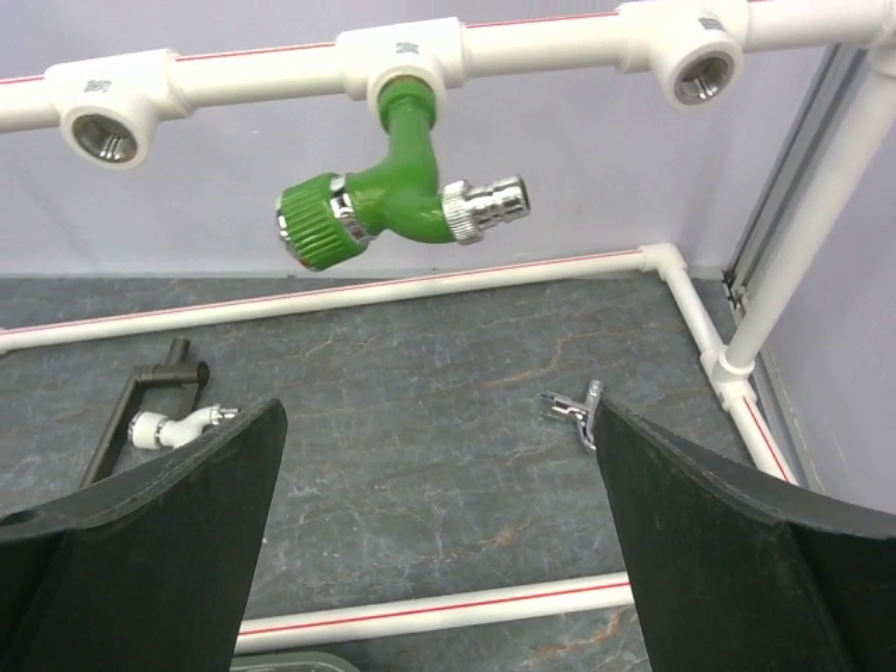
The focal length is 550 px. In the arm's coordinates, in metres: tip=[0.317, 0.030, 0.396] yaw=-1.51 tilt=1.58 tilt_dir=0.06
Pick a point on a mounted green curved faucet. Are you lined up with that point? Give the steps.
Mounted green curved faucet: at (331, 216)
Spot straight below the gripper: (483, 670)
Error right in the picture ≈ -0.043 m
Error up in the picture ≈ 0.100 m
Picture right, in the arm's axes = (cos(yaw), sin(yaw)) = (cos(-1.51), sin(-1.51)) = (0.061, -0.998)
Picture up, in the arm's axes = (-sin(yaw), cos(yaw)) = (0.998, 0.061)
Move = error right × picture right + error up × picture up = -0.043 × (0.061, -0.998) + 0.100 × (0.998, 0.061) = (0.097, 0.049) m
New position = tip + move = (0.317, 0.030) + (0.097, 0.049) = (0.414, 0.079) m
Length of the move = √(0.097² + 0.049²) = 0.109 m
Lined up (within 0.02 m)? 0.109 ≥ 0.02, so no
